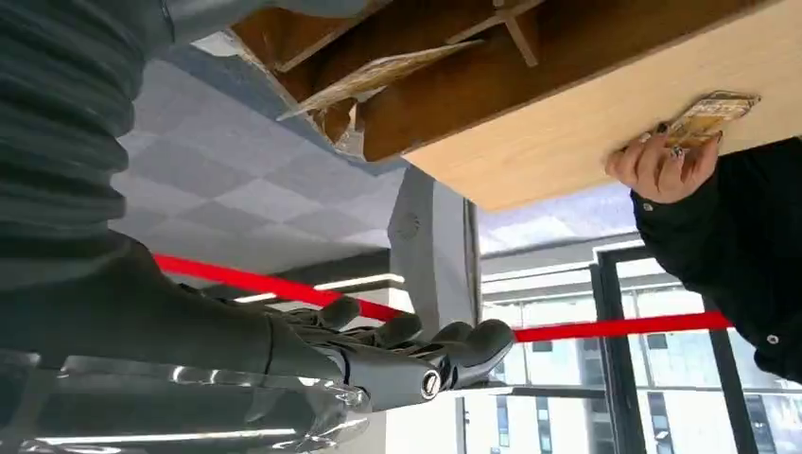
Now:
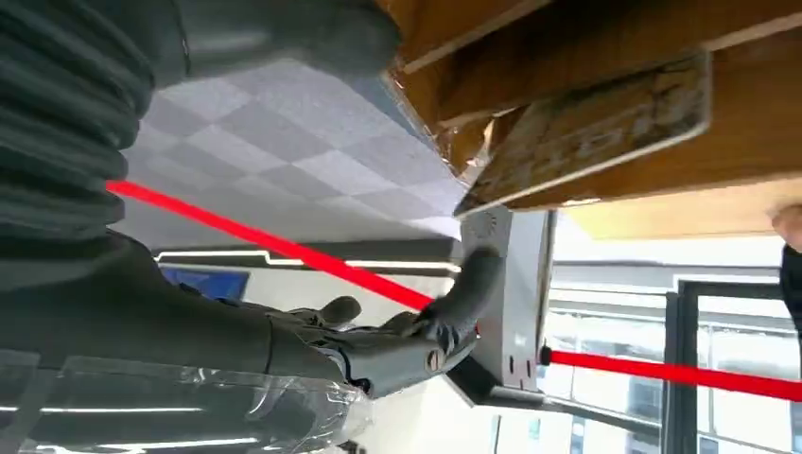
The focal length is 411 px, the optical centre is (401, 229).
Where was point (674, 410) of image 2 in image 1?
[614, 372]
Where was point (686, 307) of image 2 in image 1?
[607, 276]
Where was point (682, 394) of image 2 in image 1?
[618, 355]
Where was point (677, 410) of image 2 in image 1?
[616, 370]
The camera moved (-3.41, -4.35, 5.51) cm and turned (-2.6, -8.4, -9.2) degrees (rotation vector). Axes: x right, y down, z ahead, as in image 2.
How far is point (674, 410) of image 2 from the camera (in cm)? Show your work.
Same point in image 1: (614, 372)
Lens distortion: small
Without the rotation = (614, 372) rotated by (2.6, 8.4, 9.2) degrees = (665, 402)
Parallax in x = 665 - 674 = -9 px, too small to triangulate
Depth by eye: about 274.2 cm
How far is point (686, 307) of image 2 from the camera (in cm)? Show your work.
Same point in image 1: (607, 276)
Lens distortion: small
Without the rotation = (607, 276) rotated by (2.6, 8.4, 9.2) degrees = (677, 301)
Parallax in x = 677 - 686 = -9 px, too small to triangulate
Depth by eye: about 299.1 cm
